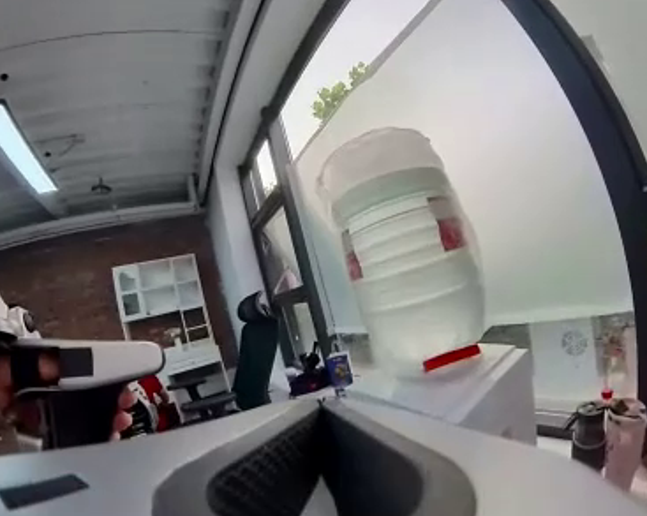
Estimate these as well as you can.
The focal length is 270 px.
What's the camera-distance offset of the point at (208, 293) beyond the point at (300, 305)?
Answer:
around 93 cm
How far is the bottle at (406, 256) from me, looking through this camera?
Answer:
around 43 cm
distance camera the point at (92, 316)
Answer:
around 256 cm
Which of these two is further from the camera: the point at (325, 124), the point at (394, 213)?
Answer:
the point at (325, 124)
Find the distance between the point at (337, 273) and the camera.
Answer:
around 167 cm
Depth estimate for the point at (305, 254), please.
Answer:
around 185 cm
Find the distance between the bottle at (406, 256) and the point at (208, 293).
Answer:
around 323 cm
